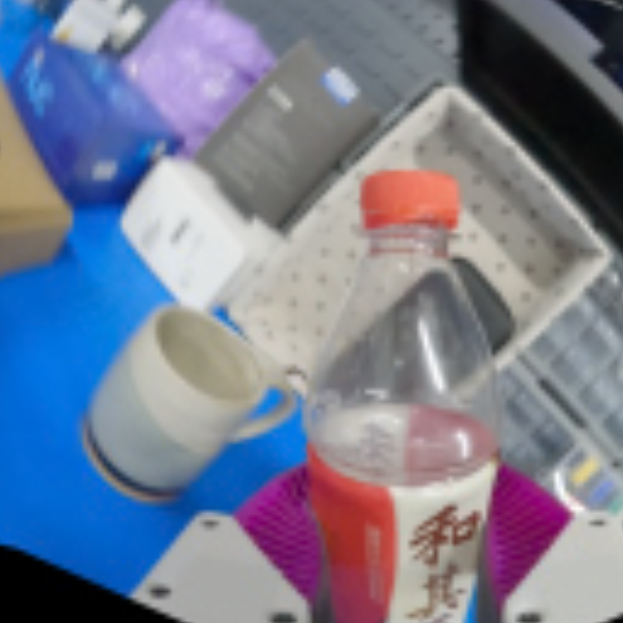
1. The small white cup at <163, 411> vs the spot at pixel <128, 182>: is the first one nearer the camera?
yes
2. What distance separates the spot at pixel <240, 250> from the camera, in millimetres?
403
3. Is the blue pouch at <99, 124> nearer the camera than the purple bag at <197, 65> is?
yes
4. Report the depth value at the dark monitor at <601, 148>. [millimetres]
379
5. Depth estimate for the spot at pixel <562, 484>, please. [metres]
0.434
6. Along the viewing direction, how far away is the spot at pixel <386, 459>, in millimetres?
95
